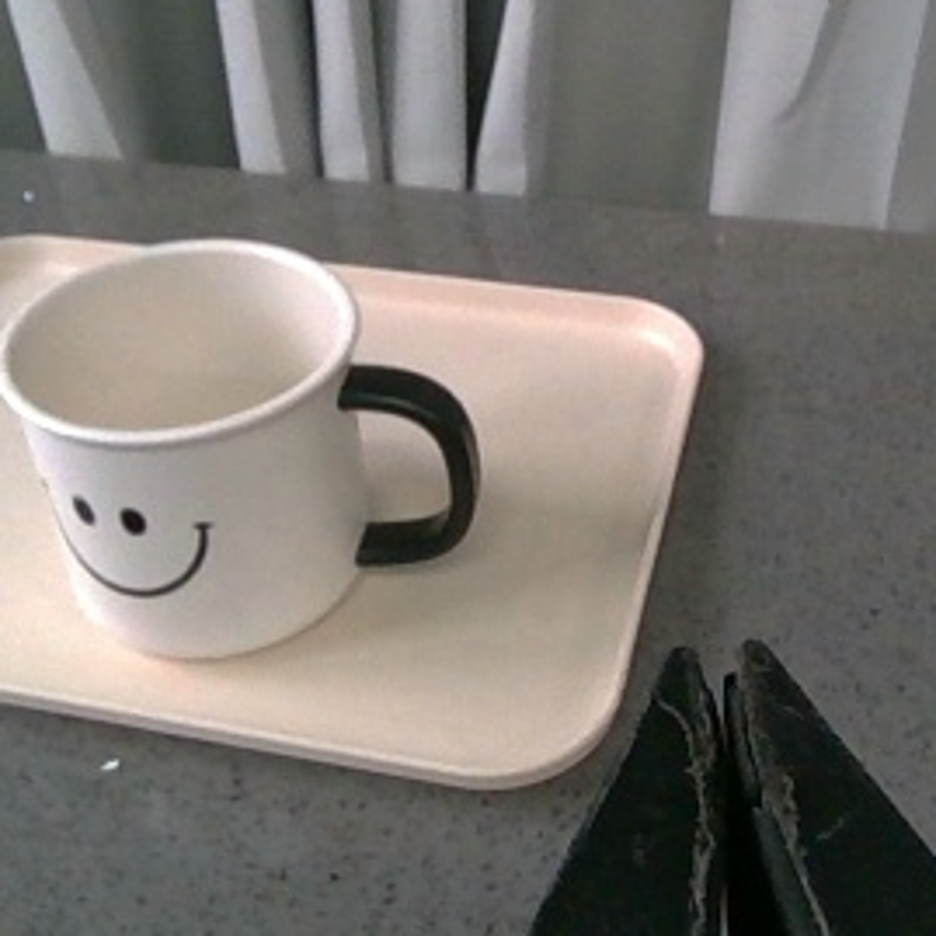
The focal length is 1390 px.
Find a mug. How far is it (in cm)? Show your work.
Position in the image: (182, 384)
Opposite edges: (174, 245), (314, 619)
Apparent size = sqrt((314 - 174)^2 + (619 - 245)^2) = 399 px
Physical size: about 11.7 cm
Distance = focal length * physical size / apparent size = 1390 * 11.7 / 399 = 40.8 cm
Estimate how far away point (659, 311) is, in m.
0.524
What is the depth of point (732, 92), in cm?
58.0
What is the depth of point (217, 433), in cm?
34.2
